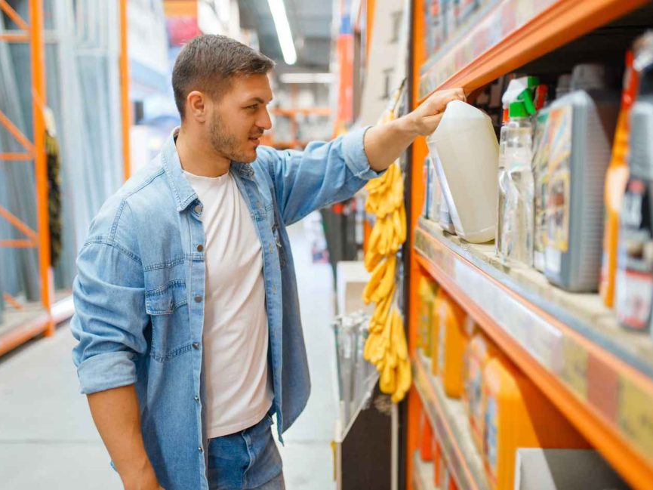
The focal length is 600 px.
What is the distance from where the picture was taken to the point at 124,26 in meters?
6.40

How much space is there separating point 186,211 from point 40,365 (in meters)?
3.38

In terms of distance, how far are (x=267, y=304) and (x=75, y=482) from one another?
1692 mm

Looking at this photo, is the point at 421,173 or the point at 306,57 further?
the point at 306,57

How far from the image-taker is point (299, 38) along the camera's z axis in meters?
17.8

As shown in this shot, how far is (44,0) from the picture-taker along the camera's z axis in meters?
5.71

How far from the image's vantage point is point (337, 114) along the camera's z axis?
952cm

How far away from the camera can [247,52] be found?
5.01 ft

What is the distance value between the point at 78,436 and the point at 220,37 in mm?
2433

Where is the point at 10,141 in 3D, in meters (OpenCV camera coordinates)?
(-2.64, -0.86, 5.03)

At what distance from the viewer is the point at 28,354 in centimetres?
451

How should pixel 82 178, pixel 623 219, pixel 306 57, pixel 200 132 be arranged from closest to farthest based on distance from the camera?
1. pixel 623 219
2. pixel 200 132
3. pixel 82 178
4. pixel 306 57

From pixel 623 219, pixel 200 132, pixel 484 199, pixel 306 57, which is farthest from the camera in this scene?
pixel 306 57

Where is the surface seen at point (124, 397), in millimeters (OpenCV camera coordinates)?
(-465, 350, 1386)

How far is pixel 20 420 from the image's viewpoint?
333 centimetres

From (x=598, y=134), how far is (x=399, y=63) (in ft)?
5.60

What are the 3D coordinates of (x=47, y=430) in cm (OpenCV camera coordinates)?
(-149, 99, 323)

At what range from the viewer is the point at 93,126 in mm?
6394

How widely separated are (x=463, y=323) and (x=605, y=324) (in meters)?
1.02

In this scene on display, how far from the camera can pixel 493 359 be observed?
4.15 ft

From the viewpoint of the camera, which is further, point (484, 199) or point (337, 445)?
point (337, 445)

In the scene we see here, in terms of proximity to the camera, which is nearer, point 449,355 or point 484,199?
point 484,199

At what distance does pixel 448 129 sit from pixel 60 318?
4957 mm
